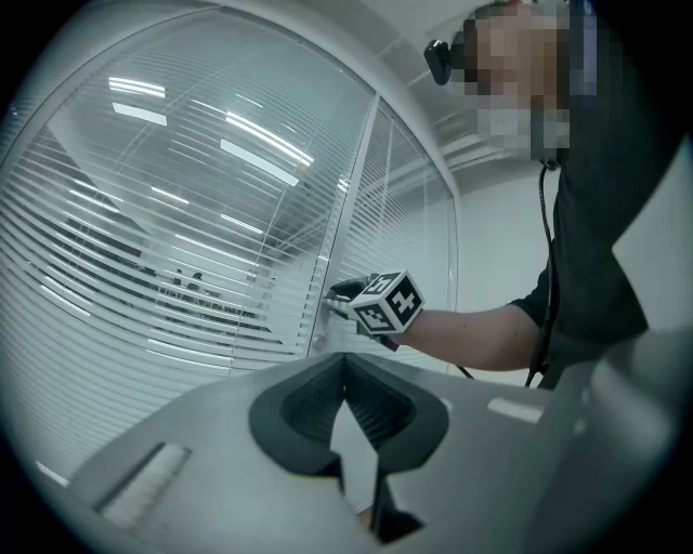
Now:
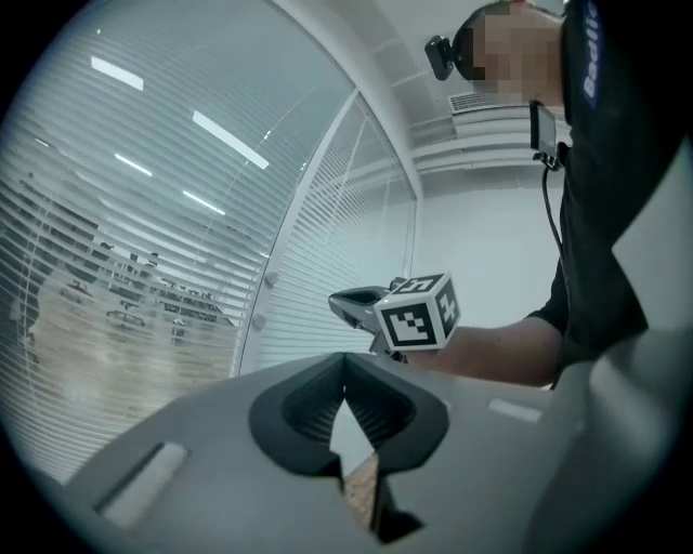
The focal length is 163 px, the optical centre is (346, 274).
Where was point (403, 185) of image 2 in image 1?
[438, 184]
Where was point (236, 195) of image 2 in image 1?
[288, 207]
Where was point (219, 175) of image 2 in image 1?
[268, 188]
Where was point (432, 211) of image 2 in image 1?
[470, 207]
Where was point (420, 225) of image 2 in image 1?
[460, 223]
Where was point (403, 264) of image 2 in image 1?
[448, 264]
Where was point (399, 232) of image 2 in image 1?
[441, 232]
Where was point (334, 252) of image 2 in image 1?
[384, 257]
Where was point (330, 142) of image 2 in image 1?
[366, 148]
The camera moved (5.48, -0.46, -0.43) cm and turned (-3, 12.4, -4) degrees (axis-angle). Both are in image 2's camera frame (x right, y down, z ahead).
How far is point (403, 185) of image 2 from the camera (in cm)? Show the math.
In image 1: (438, 184)
Lens distortion: too large to triangulate
Depth by eye: about 104.3 cm
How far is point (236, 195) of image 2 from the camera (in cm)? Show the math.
In image 1: (288, 207)
Lens distortion: too large to triangulate
Depth by eye: about 30.6 cm
